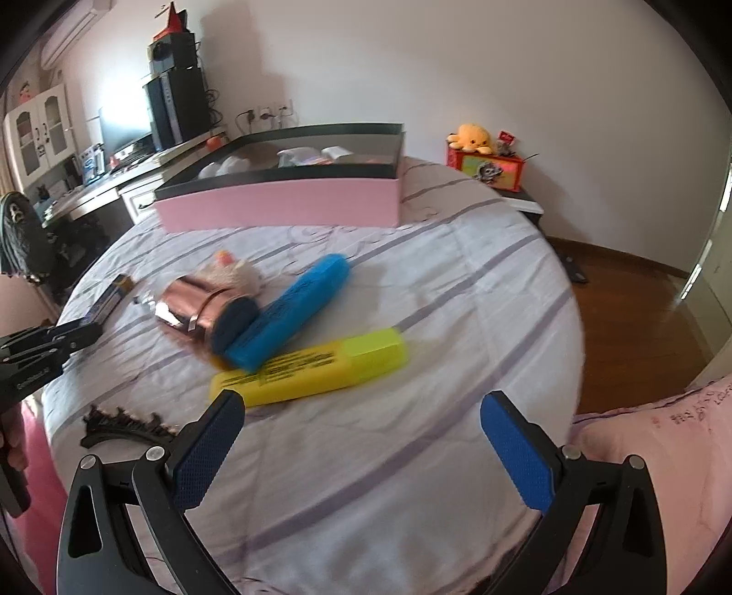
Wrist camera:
Horizontally in the camera view, the space between the yellow highlighter near (349, 362) and the small toy near (471, 137) lies on which side of the yellow highlighter near (349, 362), right or left?
a) right
b) left
Answer:
a
If the blue highlighter near (316, 288) and the small toy near (471, 137) swapped places, would the blue highlighter near (316, 288) end up farther left in the picture?
a) no
b) yes
Answer:
a
If a scanner read this picture from top to bottom, which of the blue highlighter near (316, 288) or the small toy near (471, 137) would get scanned first?
a) the blue highlighter
b) the small toy
Answer:
b
A laser rangefinder at the camera fires one pulse that strikes both the small toy near (471, 137) and the yellow highlighter near (349, 362). Does the reflection off the small toy near (471, 137) come back earlier?
a) no
b) yes
Answer:
a
